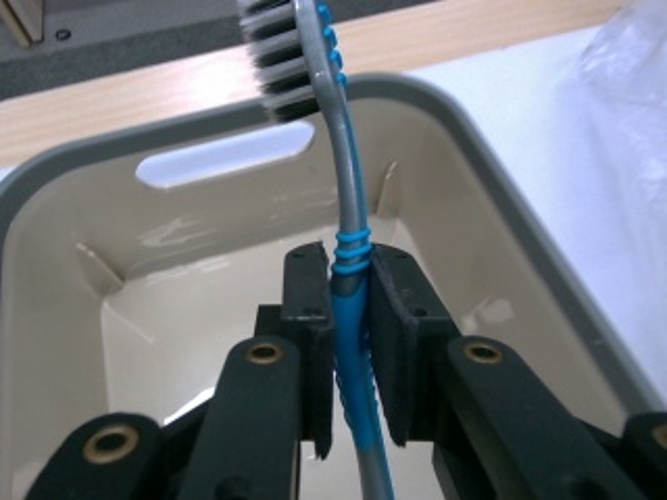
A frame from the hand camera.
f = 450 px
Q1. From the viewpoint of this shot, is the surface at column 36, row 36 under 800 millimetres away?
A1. nope

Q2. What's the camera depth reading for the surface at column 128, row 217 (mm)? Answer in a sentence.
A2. In camera coordinates, the surface at column 128, row 217 has a depth of 208 millimetres.

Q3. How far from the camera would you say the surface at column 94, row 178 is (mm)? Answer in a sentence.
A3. Looking through the camera, the surface at column 94, row 178 is about 184 millimetres away.

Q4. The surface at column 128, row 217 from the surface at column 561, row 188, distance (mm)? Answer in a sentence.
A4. The real-world distance between the surface at column 128, row 217 and the surface at column 561, row 188 is approximately 247 millimetres.

